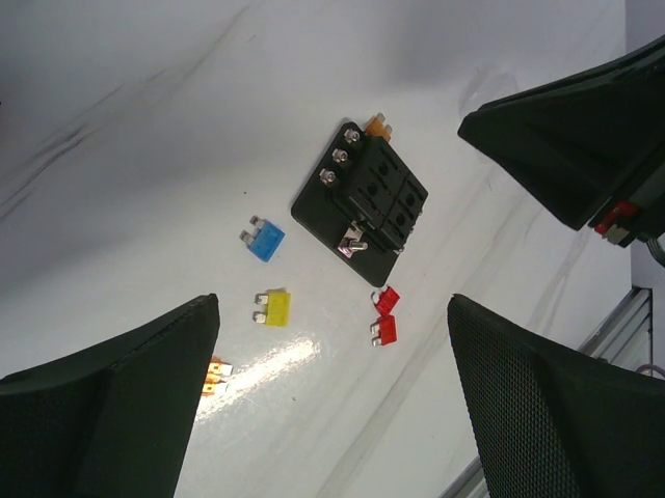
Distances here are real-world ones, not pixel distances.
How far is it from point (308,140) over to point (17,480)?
roughly 19.7 cm
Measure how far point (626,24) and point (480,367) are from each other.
roughly 62.2 cm
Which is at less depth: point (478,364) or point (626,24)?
point (478,364)
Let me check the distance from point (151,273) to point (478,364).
roughly 14.3 cm
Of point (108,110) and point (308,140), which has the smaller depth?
point (108,110)
